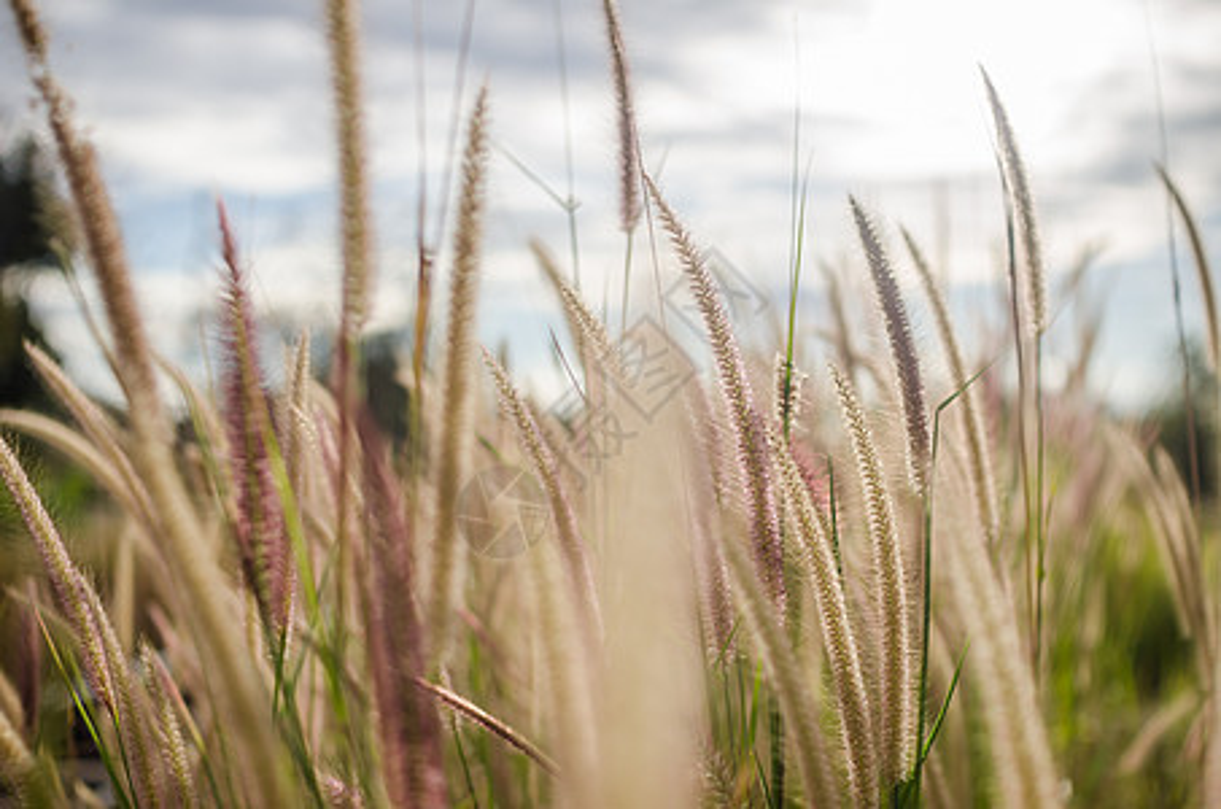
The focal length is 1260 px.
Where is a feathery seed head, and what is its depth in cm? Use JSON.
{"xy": [252, 448], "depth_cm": 31.1}
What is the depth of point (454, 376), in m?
0.269
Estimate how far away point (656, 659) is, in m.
0.217
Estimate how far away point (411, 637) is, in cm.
26.5
